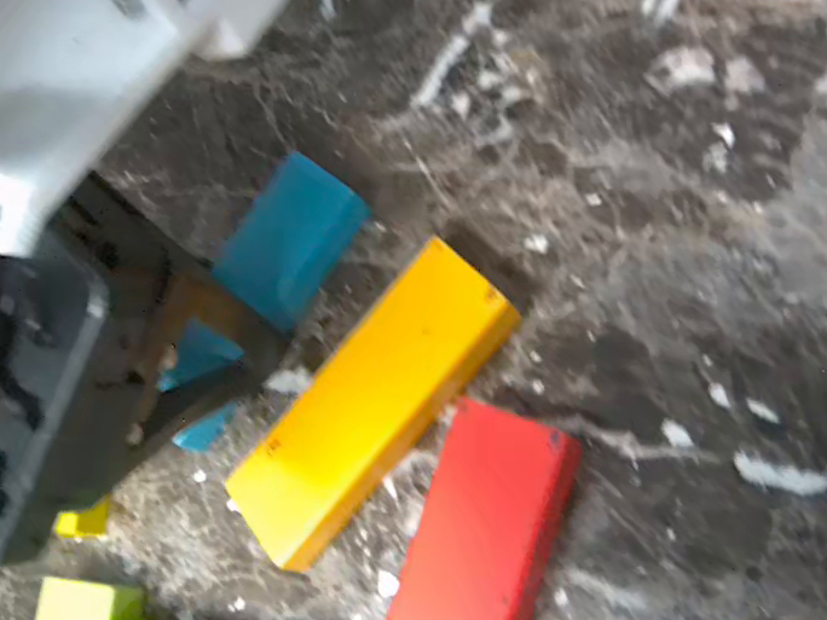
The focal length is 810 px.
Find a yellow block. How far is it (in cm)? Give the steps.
Position in the image: (440, 320)
Opposite edges: (255, 537), (480, 274)
Apparent size = √((480 − 255)² + (537 − 274)²) = 346 px
Physical size ≈ 9.0 cm
Depth = focal length × physical size ÷ apparent size = 810 × 9.0 ÷ 346 = 21.1 cm
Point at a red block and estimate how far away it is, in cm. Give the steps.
Position in the image: (504, 465)
Opposite edges: (417, 531), (542, 572)
Apparent size = √((542 − 417)² + (572 − 531)²) = 132 px
Physical size ≈ 3.1 cm
Depth = focal length × physical size ÷ apparent size = 810 × 3.1 ÷ 132 = 19.0 cm
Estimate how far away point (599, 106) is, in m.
0.23
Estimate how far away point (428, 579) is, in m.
0.20
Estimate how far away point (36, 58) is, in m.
0.16
